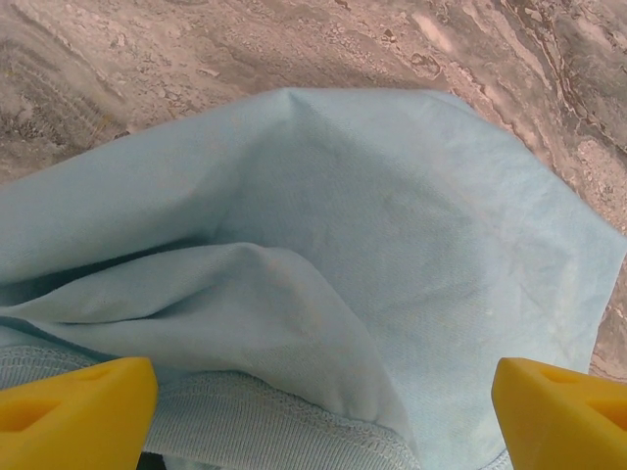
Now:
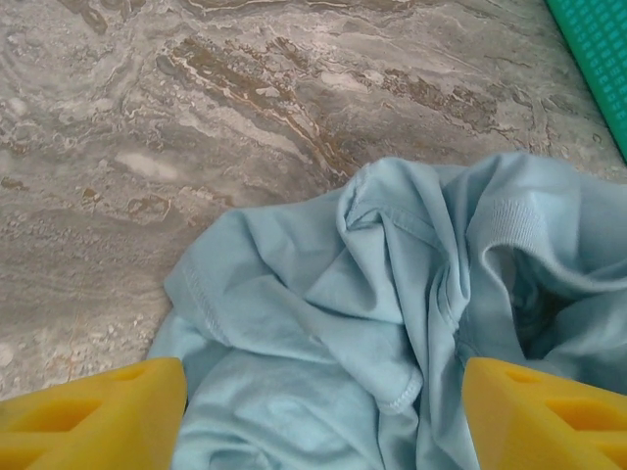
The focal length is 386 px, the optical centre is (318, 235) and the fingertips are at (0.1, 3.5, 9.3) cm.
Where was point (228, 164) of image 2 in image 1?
[490, 59]
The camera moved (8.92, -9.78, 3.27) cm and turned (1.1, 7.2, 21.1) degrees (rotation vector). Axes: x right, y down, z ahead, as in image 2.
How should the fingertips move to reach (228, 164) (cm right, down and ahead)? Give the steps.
Match in image 1: (490, 59)
Lens distortion: small
With the camera's turn undone = (490, 59) rotated by (-1.1, -7.2, -21.1) degrees = (366, 35)
Shift in x = 366 - 228 = 138 px
Pixels from centre = 366 - 318 = 48 px
Depth = (focal length × move right - pixels from centre × move ahead) / shift = (386 × 8.92 - 48 × 3.27) / 138 = (3443.12 - 156.96) / 138 = 3286.16 / 138 = 23.8 cm
Right of the camera = (x - centre x) × depth / focal length = (228 - 318) × 23.8 / 386 = -5.5 cm
Down from the camera = (y - centre y) × depth / focal length = (164 - 235) × 23.8 / 386 = -4.4 cm
From the fingertips = (right, down, depth) - fingertips = (-5.5, -4.4, 23.8) - (0.1, 3.5, 9.3) = (-5.6, -7.9, 14.5) cm
Would closing now pinch that exact spot? no
